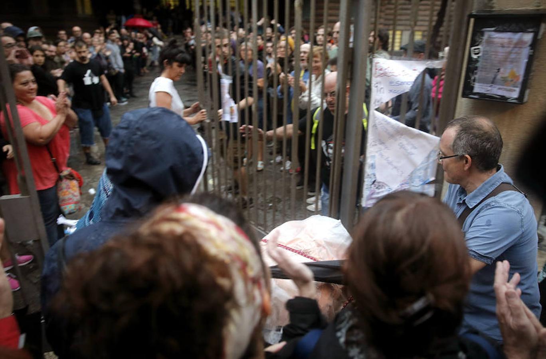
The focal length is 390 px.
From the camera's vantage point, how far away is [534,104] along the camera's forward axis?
7.87ft

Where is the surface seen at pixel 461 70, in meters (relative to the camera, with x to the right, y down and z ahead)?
(1.16, -0.67, 2.40)

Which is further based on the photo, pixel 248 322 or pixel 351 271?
pixel 351 271

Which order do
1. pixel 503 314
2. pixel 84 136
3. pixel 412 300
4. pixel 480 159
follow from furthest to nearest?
pixel 84 136, pixel 480 159, pixel 503 314, pixel 412 300

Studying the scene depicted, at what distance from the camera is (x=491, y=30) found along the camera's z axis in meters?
2.21

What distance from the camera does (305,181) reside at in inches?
109

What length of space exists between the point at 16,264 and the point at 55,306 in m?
1.52

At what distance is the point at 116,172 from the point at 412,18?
1716 millimetres

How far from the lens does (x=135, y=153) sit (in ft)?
4.28

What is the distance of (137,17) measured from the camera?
59.8ft

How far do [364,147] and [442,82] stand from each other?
630 mm

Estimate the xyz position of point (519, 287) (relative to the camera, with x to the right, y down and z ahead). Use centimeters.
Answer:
(109, 48, 174)

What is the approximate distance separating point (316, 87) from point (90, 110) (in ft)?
13.5

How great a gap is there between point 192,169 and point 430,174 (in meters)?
1.59

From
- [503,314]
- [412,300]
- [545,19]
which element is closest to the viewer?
[412,300]

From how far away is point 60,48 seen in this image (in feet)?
30.6

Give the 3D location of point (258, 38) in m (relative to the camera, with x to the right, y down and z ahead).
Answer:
(-0.23, -2.28, 6.32)

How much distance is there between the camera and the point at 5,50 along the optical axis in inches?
210

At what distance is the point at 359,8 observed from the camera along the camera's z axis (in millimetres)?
2061

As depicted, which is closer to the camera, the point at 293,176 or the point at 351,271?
the point at 351,271

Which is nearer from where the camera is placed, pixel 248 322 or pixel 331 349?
pixel 248 322

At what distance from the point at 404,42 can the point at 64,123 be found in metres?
4.33

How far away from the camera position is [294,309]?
1.21 metres
